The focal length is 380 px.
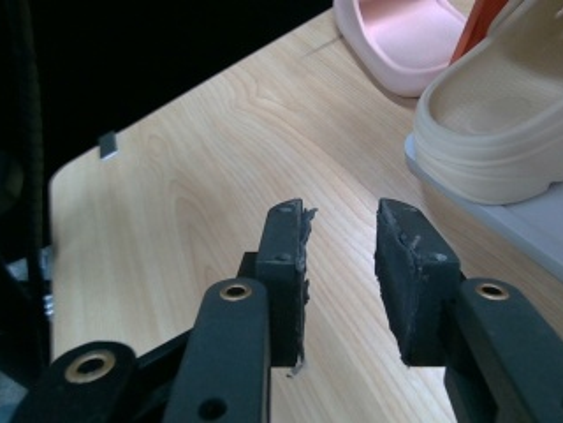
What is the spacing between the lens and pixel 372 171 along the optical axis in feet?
0.925

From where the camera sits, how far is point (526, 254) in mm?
201

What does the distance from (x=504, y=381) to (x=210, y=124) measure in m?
0.386

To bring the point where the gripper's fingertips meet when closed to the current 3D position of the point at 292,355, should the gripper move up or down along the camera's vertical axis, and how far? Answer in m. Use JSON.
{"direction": "down", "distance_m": 0.023}

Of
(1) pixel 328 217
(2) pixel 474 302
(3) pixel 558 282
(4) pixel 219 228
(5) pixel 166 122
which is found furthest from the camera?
(5) pixel 166 122

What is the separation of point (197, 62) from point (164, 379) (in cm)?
57.1

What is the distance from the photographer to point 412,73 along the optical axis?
29.3 centimetres

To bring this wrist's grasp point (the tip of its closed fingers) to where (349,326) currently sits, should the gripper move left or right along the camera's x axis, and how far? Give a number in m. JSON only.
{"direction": "right", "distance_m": 0.021}

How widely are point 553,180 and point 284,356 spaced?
0.203 m

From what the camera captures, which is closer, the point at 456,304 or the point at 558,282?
the point at 456,304

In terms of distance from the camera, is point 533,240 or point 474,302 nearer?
point 474,302

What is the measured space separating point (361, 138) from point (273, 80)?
0.153 m

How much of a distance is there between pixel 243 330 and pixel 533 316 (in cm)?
4.8

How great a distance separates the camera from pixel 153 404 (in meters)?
0.062

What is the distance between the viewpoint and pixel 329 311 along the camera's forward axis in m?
0.225

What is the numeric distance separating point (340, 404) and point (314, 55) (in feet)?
1.156

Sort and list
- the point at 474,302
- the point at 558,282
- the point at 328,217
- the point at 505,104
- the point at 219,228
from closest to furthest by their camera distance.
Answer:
the point at 474,302 → the point at 558,282 → the point at 505,104 → the point at 328,217 → the point at 219,228

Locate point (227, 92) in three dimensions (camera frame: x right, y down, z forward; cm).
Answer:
(-5.9, -13.3, 43.3)

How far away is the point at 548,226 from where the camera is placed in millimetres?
198

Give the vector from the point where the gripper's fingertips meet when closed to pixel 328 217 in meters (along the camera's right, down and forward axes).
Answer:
(0.016, -0.002, 0.159)

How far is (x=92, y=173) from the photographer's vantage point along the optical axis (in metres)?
0.428

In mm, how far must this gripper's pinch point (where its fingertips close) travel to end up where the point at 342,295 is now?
127

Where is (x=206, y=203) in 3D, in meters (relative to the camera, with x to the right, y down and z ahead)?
(-0.062, -0.007, 0.327)

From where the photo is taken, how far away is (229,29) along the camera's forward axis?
55.4 cm

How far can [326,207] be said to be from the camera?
27.6 cm

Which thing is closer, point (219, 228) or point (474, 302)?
point (474, 302)

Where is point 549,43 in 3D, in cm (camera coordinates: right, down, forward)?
(16.4, -10.3, 22.0)
